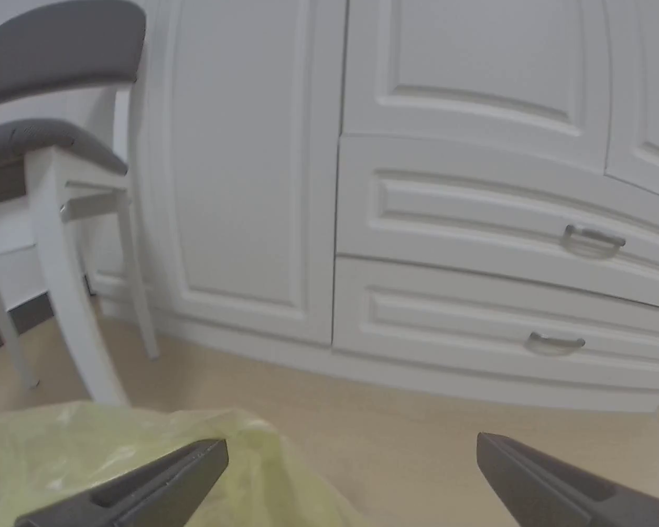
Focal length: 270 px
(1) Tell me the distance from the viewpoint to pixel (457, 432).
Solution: 37.5 cm
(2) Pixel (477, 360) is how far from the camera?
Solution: 41.5 cm
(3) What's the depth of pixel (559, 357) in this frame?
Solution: 36.4 cm
